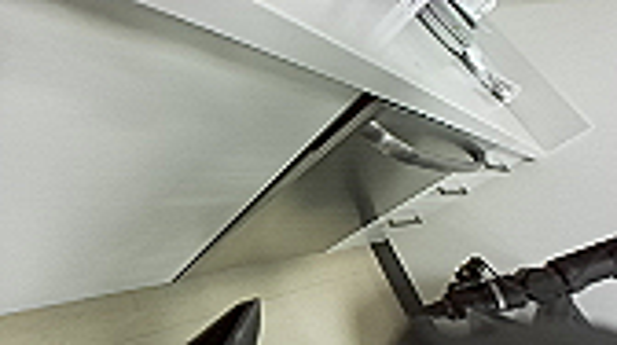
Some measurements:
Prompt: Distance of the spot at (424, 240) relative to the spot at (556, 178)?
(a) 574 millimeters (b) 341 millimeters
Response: a

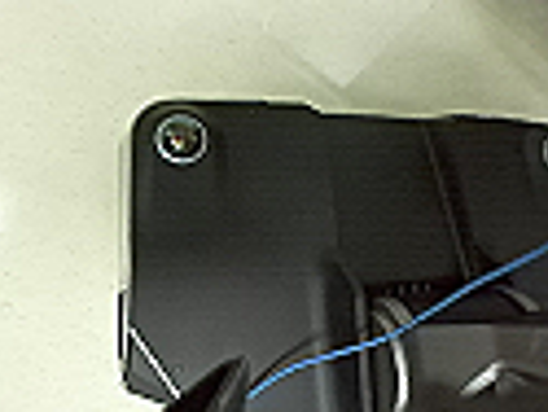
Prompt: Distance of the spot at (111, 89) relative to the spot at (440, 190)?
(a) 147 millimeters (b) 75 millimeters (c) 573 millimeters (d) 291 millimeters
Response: c

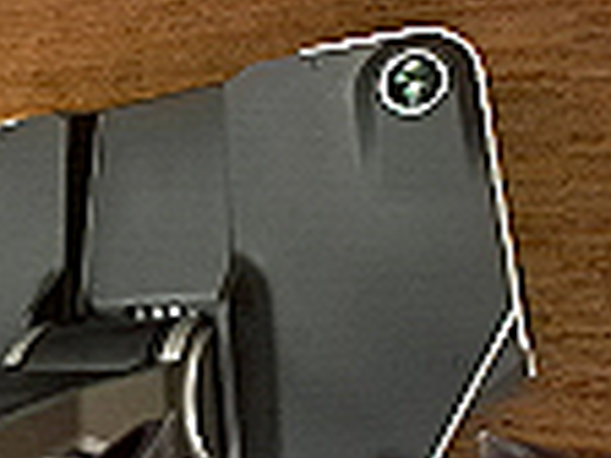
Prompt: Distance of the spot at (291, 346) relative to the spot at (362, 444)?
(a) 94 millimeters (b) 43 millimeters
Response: a

